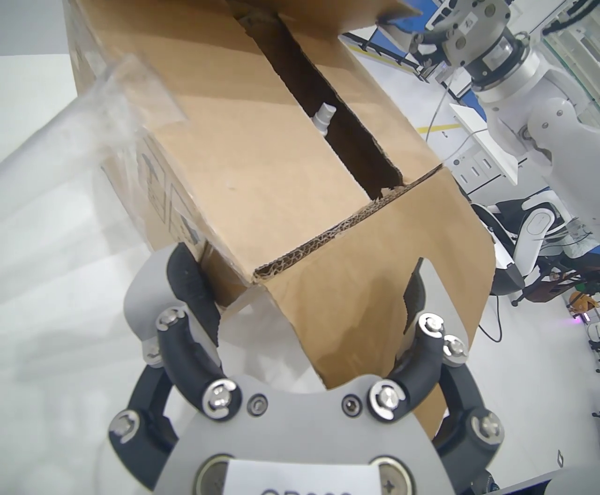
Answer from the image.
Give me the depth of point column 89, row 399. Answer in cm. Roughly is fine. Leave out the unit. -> 16
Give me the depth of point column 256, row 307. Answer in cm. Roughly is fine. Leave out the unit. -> 25
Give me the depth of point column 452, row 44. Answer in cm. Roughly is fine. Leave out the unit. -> 23
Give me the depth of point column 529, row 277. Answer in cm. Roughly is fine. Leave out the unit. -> 200
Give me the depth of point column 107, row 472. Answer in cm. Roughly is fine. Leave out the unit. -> 15
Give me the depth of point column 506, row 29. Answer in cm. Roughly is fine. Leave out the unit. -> 21
